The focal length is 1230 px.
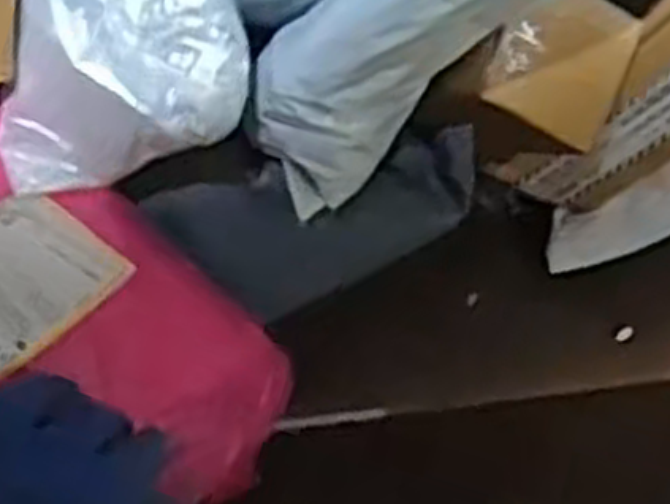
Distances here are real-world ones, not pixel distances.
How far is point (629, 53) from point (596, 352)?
211mm

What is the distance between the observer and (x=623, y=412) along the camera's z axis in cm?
75.4

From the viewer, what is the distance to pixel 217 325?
0.624m

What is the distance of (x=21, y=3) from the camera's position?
59.9 cm

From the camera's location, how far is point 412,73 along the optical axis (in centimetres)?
58.0

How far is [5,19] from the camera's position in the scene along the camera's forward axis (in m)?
0.602

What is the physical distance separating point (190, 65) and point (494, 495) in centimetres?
28.6

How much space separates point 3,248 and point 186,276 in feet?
0.319

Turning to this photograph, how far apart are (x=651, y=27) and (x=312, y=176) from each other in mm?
203

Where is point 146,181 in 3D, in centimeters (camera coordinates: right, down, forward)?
(-10.1, -3.8, 64.9)

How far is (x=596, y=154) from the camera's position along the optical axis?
76.5 centimetres

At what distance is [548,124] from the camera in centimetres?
66.6

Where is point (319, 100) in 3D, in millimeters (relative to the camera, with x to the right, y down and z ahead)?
(-8, -70, 571)

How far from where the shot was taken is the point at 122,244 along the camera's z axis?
24.84 inches

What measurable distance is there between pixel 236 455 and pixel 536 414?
0.731 ft

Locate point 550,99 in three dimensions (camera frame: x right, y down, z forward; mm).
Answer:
(112, -81, 662)

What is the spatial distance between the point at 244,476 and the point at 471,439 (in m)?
0.155

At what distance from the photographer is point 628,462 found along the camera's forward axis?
70.9 cm
